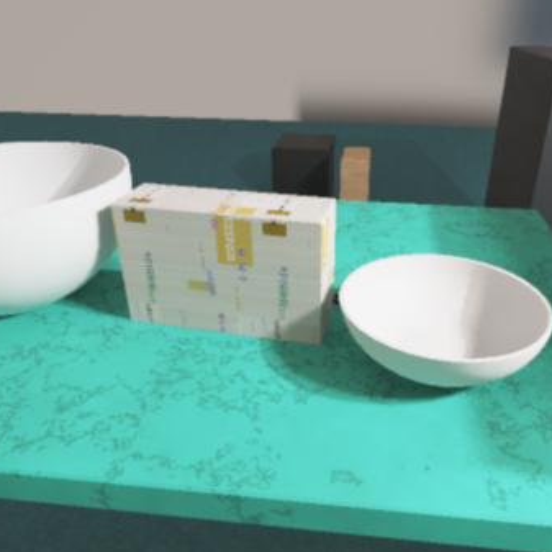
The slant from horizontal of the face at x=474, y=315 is 38 deg.
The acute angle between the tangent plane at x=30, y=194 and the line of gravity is 21 deg.
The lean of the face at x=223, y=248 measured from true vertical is 0 deg.
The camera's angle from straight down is 62 deg.
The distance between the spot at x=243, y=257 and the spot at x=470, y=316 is 23 centimeters.
